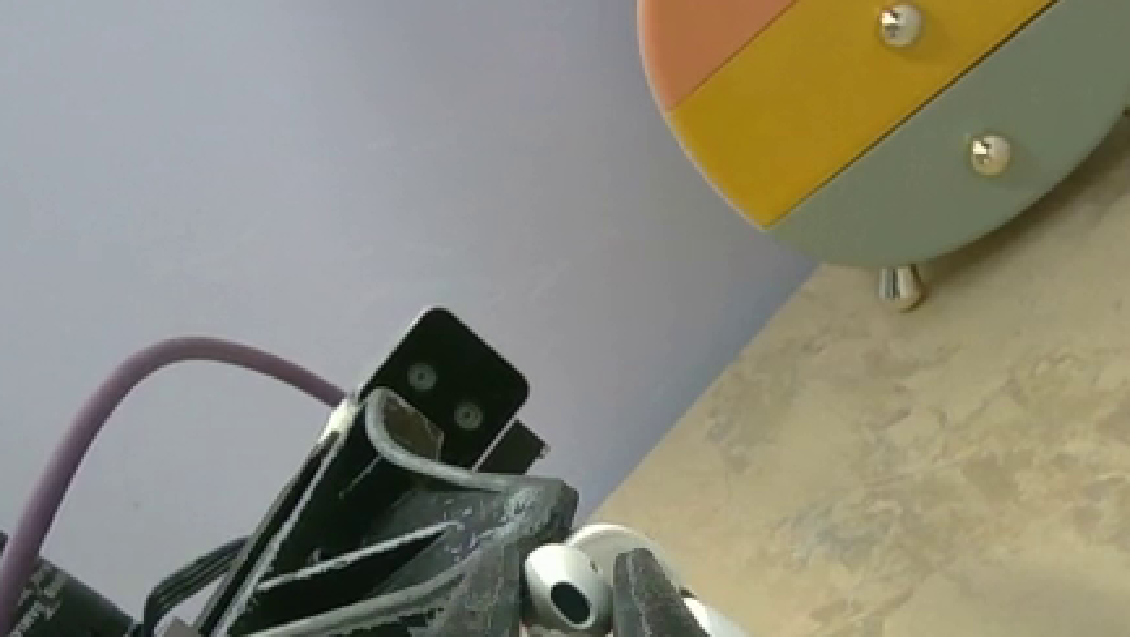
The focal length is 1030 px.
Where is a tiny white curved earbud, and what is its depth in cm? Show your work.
Location: (570, 599)
Opposite edges: (567, 546), (567, 635)
Apparent size = 635 − 546 = 89 px
Real size ≈ 1.2 cm
Depth = focal length × real size / apparent size = 1030 × 1.2 / 89 = 13.9 cm
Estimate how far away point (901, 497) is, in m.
0.468
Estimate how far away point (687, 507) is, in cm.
61.0
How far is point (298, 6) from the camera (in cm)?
62.5
